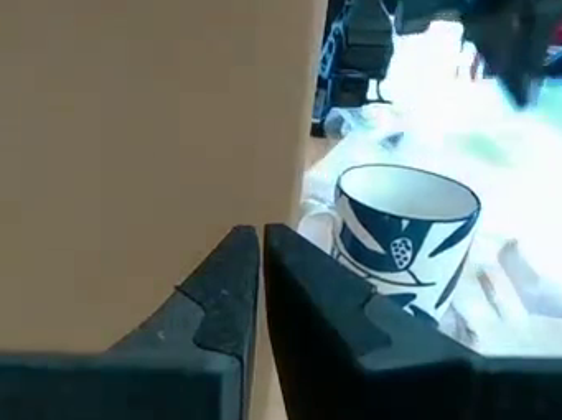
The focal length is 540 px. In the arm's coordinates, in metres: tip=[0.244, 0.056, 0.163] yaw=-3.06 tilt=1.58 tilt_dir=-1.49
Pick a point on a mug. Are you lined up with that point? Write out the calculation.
Mug: at (379, 249)
Going straight down, the gripper lands: below the image
Gap right in the image ~ 0.084 m
Gap up in the image ~ 0.161 m
Image right, in the arm's axes = (cos(yaw), sin(yaw)) = (cos(-3.06), sin(-3.06)) = (-0.997, -0.082)
Image up, in the arm's axes = (-sin(yaw), cos(yaw)) = (0.082, -0.997)
Move = gap right * image right + gap up * image up = 0.084 * (-0.997, -0.082) + 0.161 * (0.082, -0.997) = (-0.071, -0.167) m
New position = tip + move = (0.244, 0.056) + (-0.071, -0.167) = (0.173, -0.111) m
Distance to move = sqrt((-0.071)**2 + (-0.167)**2) = 0.181 m
Lined up (within 0.02 m)? 0.181 >= 0.02, so no
